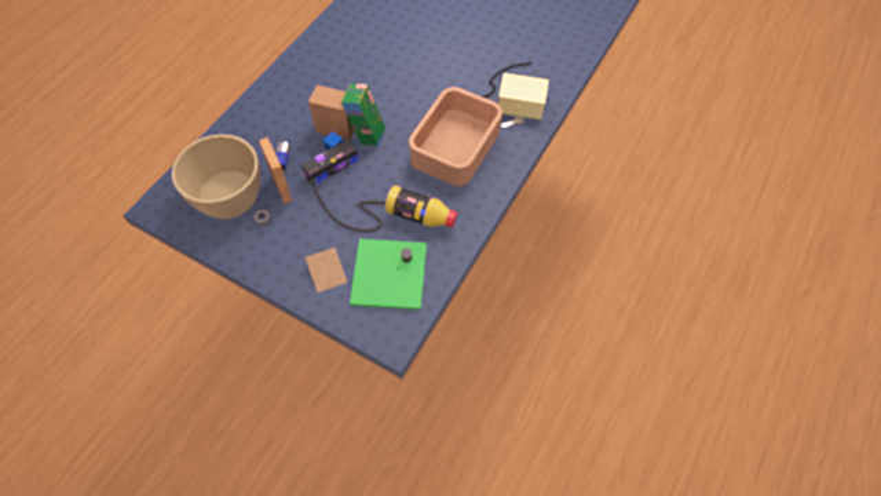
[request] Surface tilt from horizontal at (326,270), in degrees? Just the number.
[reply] 20
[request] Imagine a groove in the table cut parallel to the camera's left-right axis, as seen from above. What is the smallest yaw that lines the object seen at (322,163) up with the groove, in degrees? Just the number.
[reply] 37
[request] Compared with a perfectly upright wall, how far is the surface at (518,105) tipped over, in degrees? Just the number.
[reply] 3
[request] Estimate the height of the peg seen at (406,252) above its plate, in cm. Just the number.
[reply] 1.9
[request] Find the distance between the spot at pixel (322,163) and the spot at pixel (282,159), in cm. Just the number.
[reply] 8.4
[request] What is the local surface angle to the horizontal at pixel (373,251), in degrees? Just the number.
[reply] 0
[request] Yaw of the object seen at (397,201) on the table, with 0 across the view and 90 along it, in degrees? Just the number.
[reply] 21
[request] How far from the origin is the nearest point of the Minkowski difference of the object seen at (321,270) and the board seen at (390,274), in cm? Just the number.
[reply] 1.2
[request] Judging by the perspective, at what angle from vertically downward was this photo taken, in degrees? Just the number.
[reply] 30
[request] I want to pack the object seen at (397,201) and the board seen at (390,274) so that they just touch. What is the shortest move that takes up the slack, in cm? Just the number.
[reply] 3.1
